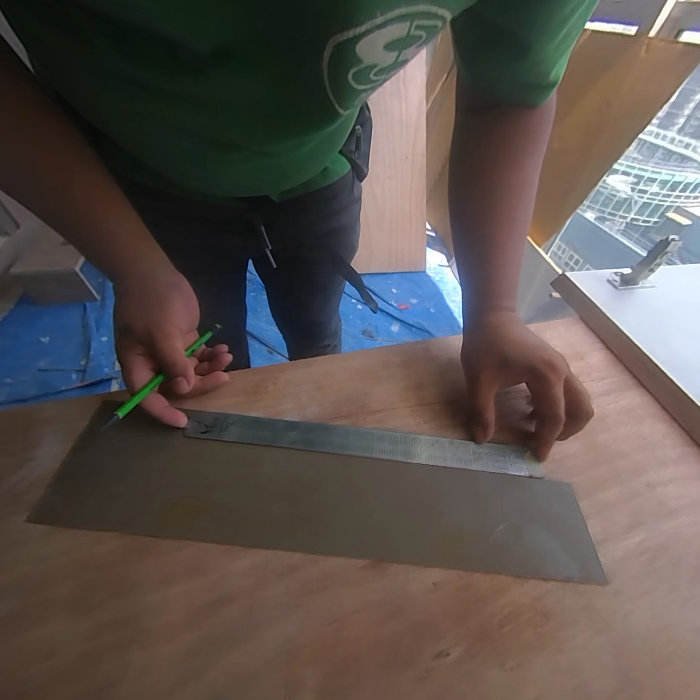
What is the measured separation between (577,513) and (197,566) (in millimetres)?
305

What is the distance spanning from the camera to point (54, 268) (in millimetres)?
1179

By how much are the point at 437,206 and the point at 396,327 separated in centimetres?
100.0

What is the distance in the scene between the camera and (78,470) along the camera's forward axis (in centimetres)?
26.7

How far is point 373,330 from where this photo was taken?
126.0 cm

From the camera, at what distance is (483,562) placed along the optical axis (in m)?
0.23

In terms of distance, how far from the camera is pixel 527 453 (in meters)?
0.29

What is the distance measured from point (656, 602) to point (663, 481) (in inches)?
4.28

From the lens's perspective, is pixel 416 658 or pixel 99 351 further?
pixel 99 351

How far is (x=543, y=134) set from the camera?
0.992 ft

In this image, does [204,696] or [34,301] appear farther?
[34,301]

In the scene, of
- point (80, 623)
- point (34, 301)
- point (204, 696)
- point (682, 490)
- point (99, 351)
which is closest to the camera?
point (204, 696)

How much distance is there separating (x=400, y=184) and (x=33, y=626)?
63.73 inches

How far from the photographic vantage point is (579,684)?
195mm

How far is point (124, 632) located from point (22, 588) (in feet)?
0.27

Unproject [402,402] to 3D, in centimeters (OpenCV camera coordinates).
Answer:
(5.5, 5.5, 32.2)

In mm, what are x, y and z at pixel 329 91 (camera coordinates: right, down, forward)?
(-14, -174, 207)

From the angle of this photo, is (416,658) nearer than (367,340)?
Yes

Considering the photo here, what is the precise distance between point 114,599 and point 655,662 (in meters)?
0.36

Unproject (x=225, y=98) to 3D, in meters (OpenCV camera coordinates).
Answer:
(-0.092, -0.186, 0.228)

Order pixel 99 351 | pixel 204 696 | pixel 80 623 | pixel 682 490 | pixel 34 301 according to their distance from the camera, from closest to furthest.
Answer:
pixel 204 696 → pixel 80 623 → pixel 682 490 → pixel 99 351 → pixel 34 301

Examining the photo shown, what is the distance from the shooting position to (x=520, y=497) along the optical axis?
0.26m

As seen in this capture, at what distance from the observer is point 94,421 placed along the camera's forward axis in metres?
0.29
